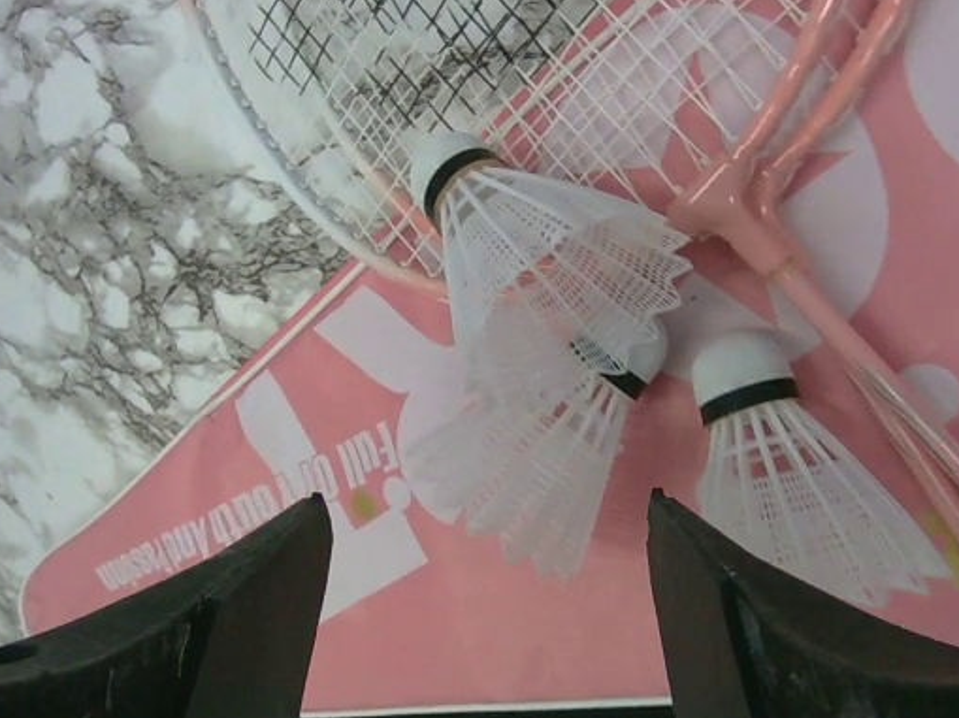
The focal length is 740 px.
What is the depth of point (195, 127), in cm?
31.3
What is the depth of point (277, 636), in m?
0.12
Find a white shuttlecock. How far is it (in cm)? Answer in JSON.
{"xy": [786, 490], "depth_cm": 17.7}
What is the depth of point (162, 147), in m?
0.32
